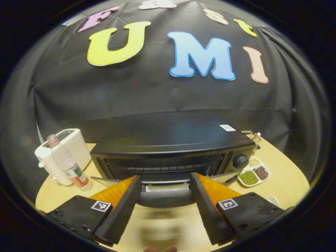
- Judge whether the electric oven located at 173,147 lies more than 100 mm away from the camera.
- Yes
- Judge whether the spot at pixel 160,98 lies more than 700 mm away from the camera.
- No
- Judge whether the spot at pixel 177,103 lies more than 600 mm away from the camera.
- No
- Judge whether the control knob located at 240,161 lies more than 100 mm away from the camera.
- Yes
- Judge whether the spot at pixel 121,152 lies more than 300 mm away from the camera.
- No
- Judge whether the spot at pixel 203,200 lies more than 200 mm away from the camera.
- No
